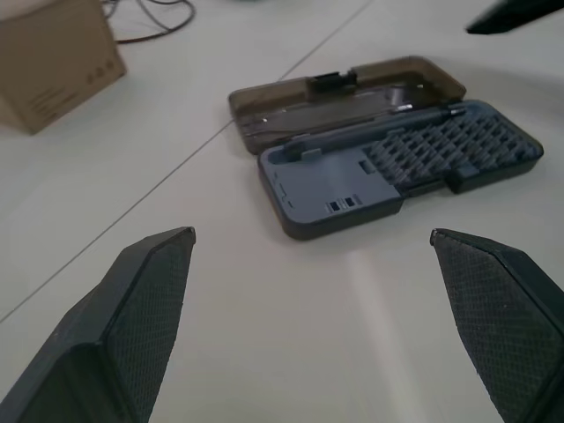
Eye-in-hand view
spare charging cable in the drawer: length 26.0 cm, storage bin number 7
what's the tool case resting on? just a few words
on a pale, flat surface

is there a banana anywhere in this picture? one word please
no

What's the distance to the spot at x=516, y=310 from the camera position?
6.7 centimetres

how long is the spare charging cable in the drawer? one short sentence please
the spare charging cable is 26.0 cm long.

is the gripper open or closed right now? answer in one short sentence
the gripper is open.

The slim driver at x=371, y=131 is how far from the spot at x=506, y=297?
20.4 centimetres

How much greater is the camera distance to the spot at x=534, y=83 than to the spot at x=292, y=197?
11.0 centimetres

